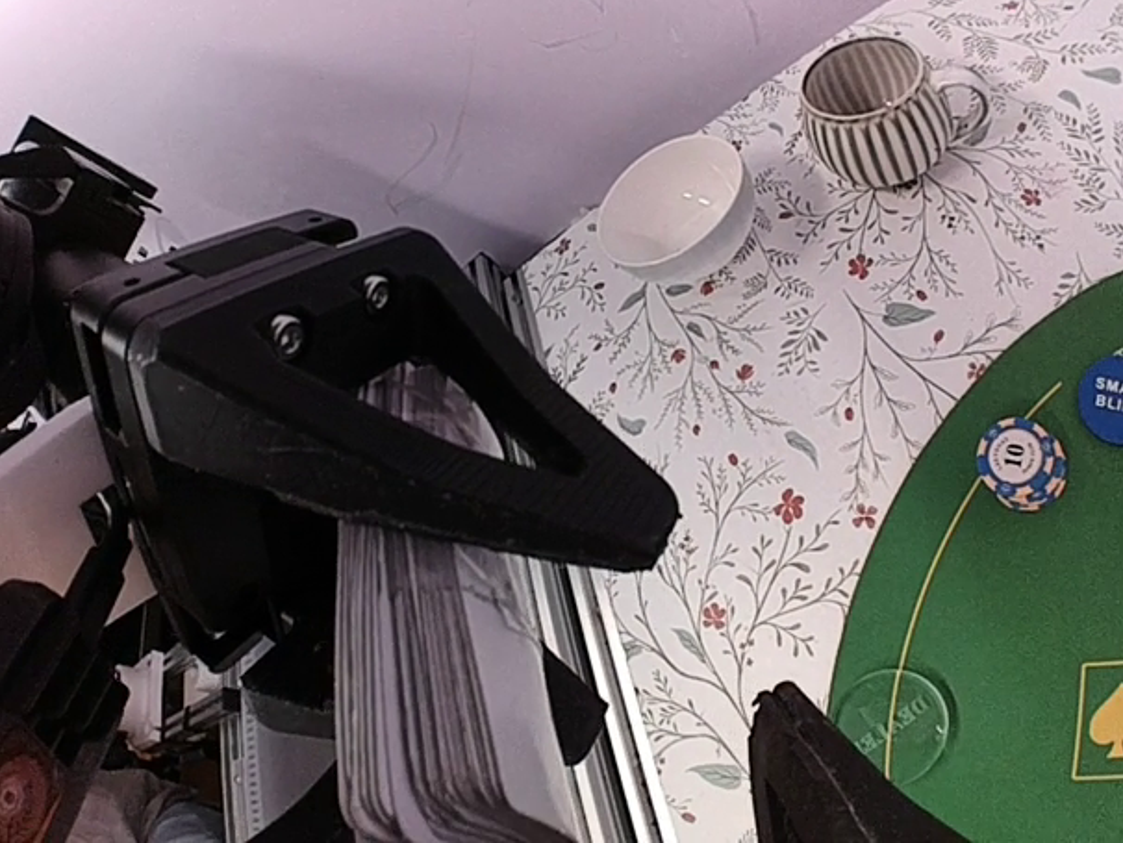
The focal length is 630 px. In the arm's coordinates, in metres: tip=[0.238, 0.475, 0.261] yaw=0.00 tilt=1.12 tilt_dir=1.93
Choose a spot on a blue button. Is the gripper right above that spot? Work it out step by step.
Blue button: at (1118, 388)
Spot straight below the gripper: (597, 717)
Offset right in the picture ≈ 0.159 m
Offset up in the picture ≈ 0.122 m
Picture right, in the arm's axes = (cos(yaw), sin(yaw)) = (cos(0.00), sin(0.00)) = (1.000, 0.000)
Picture up, in the arm's axes = (-sin(yaw), cos(yaw)) = (0.000, 1.000)
Move = offset right × picture right + offset up × picture up = 0.159 × (1.000, 0.000) + 0.122 × (0.000, 1.000) = (0.159, 0.122) m
Target = tip + move = (0.238, 0.475) + (0.159, 0.122) = (0.397, 0.597) m
Length of the move = √(0.159² + 0.122²) = 0.200 m
Lined up (within 0.02 m)? 0.200 ≥ 0.02, so no
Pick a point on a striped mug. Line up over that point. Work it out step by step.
Striped mug: at (879, 121)
Spot straight below the gripper: (597, 717)
Offset right in the picture ≈ 0.093 m
Offset up in the picture ≈ 0.304 m
Picture right, in the arm's axes = (cos(yaw), sin(yaw)) = (cos(0.00), sin(0.00)) = (1.000, 0.000)
Picture up, in the arm's axes = (-sin(yaw), cos(yaw)) = (0.000, 1.000)
Move = offset right × picture right + offset up × picture up = 0.093 × (1.000, 0.000) + 0.304 × (0.000, 1.000) = (0.093, 0.304) m
Target = tip + move = (0.238, 0.475) + (0.093, 0.304) = (0.331, 0.779) m
Length of the move = √(0.093² + 0.304²) = 0.318 m
Lined up before the move (within 0.02 m)? 0.318 ≥ 0.02, so no
